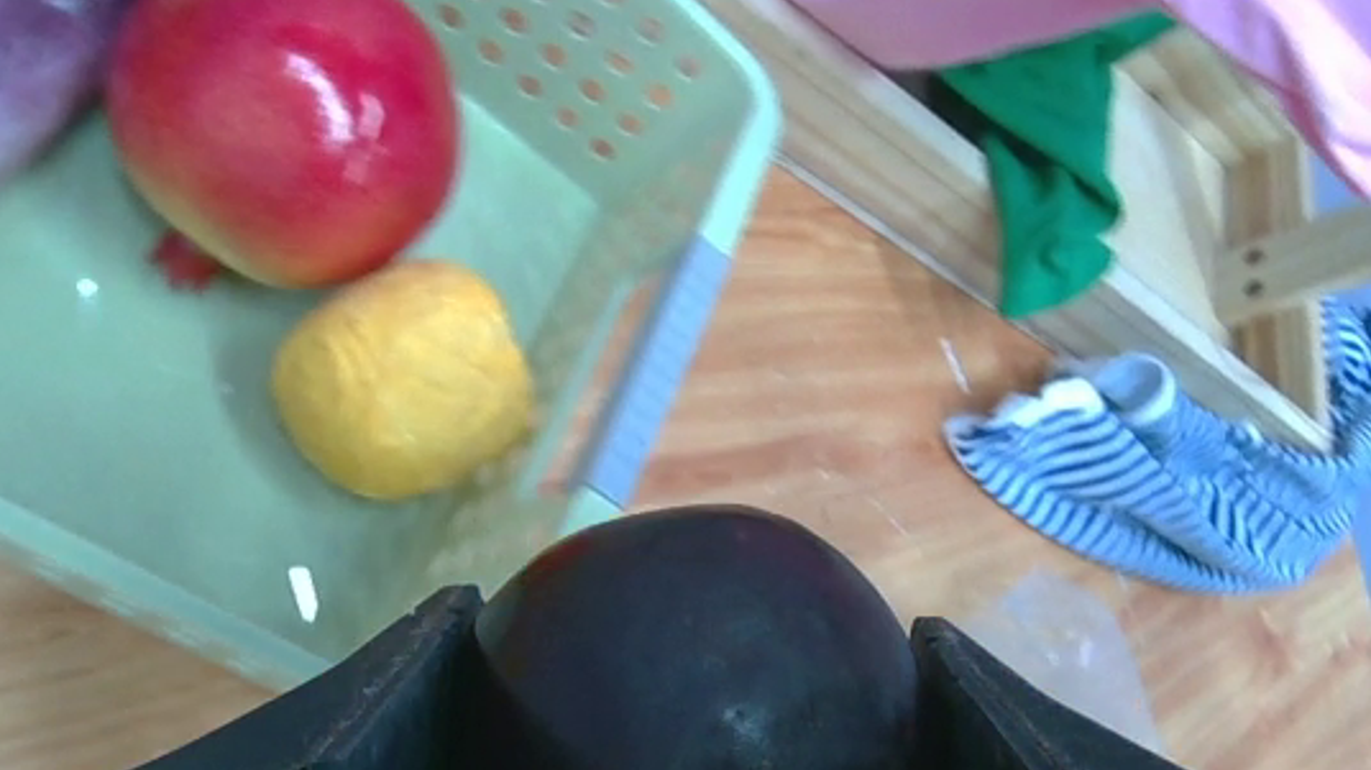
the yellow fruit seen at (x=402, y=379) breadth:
2.3 inches
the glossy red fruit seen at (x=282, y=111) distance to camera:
8.2 inches
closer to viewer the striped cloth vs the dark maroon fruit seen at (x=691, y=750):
the dark maroon fruit
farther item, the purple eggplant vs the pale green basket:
the pale green basket
